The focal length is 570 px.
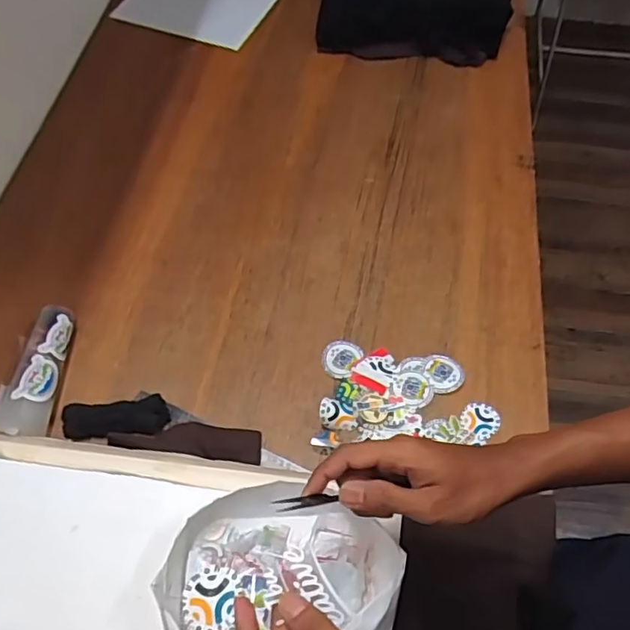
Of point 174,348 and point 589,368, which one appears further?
point 589,368

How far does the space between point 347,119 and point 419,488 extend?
87.1 cm

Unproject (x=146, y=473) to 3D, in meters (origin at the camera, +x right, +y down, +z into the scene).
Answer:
(-0.164, 0.157, 0.566)

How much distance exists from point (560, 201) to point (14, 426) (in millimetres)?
1808

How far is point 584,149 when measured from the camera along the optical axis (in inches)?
83.40

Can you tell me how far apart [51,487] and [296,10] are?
3.546ft

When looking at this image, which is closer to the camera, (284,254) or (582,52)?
(284,254)

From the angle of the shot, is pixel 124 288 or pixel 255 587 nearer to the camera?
pixel 255 587

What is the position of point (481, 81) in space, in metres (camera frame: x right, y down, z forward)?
(0.334, -0.461, 1.153)

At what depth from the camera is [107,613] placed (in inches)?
19.60

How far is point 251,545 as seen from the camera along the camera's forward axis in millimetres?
514

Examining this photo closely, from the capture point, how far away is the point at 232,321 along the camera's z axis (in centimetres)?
86.1

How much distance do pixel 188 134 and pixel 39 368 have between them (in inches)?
20.44

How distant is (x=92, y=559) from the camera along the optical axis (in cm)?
52.1

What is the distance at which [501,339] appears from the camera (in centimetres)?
82.3

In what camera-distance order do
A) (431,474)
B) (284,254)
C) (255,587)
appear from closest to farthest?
1. (431,474)
2. (255,587)
3. (284,254)

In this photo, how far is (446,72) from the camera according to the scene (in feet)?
3.879

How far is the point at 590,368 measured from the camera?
1.627m

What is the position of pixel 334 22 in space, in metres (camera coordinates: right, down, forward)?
(0.045, -0.588, 1.221)

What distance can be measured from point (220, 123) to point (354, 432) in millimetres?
659

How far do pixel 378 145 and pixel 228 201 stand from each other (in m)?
0.305

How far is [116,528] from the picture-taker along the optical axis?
0.536 meters

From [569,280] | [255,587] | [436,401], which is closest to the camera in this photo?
[255,587]
